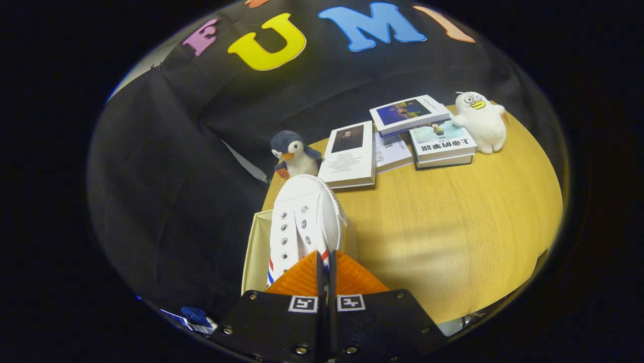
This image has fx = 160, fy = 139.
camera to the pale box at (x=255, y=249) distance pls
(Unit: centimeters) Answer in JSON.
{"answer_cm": 33.1}
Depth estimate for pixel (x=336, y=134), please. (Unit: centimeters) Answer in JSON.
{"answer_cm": 59.3}
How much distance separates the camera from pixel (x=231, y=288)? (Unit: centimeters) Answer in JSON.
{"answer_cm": 65.6}
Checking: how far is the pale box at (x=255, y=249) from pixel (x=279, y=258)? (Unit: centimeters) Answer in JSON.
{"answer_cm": 23.4}
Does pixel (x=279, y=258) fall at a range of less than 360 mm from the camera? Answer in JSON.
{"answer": true}
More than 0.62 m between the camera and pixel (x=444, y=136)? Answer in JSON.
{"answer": false}
